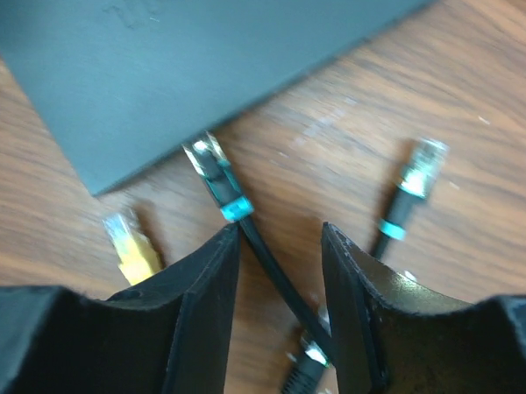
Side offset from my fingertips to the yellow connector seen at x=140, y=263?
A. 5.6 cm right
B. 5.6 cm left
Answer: B.
